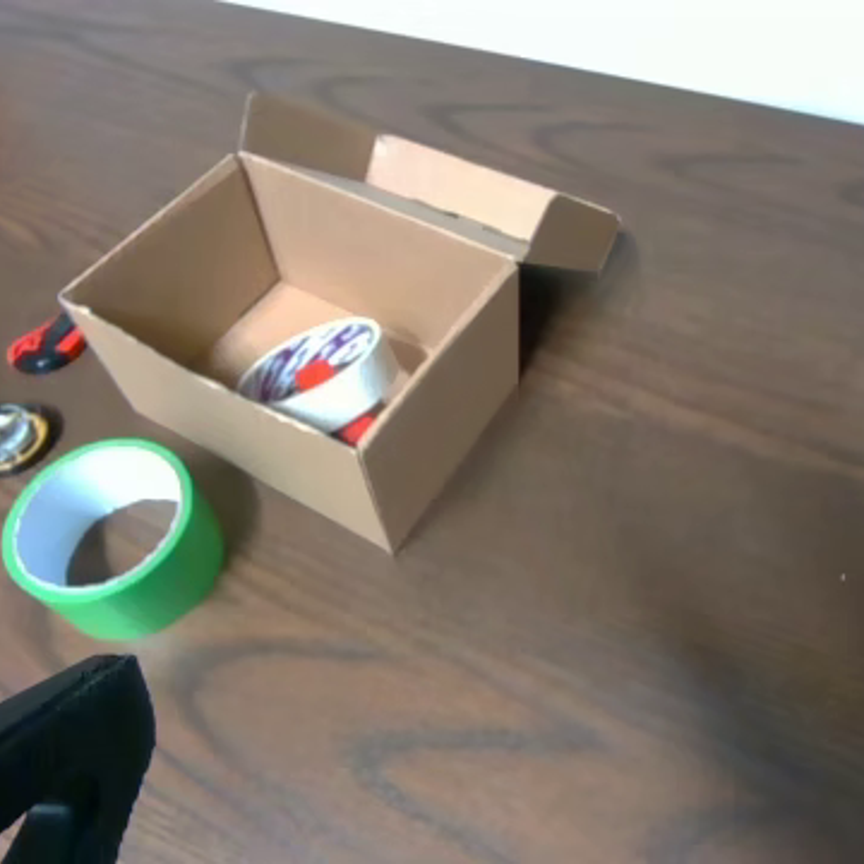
<question>so is the box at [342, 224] left of the tool tip or what
Reply YES or NO.</question>
<answer>YES</answer>
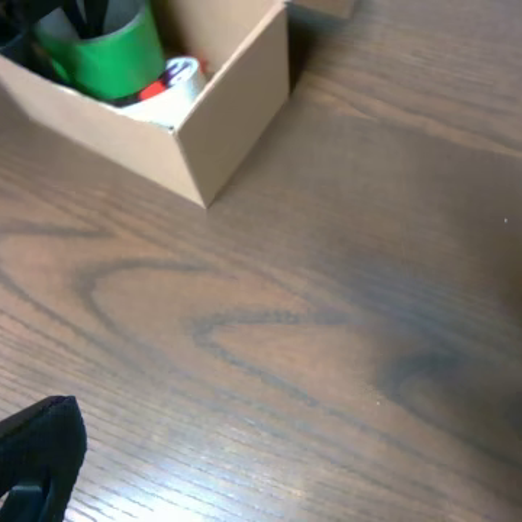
<question>so is the box at [228, 31] left of the tool tip or what
Reply YES or NO.</question>
<answer>YES</answer>
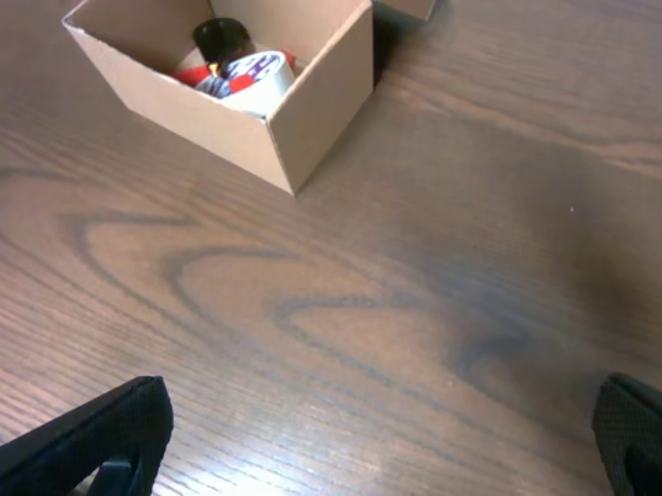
<question>so is the box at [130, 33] left of the tool tip or what
Reply YES or NO.</question>
<answer>YES</answer>
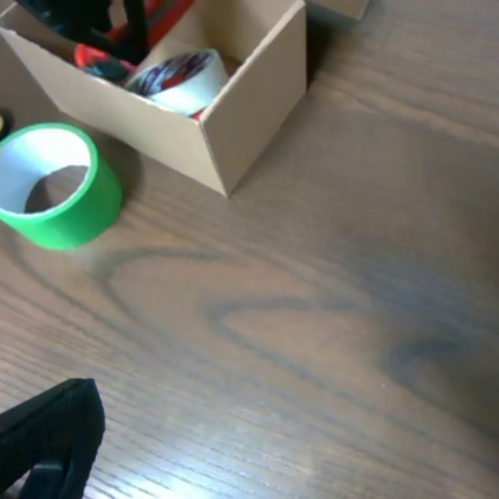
<question>so is the green tape roll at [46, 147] left of the tool tip or what
Reply YES or NO.</question>
<answer>YES</answer>
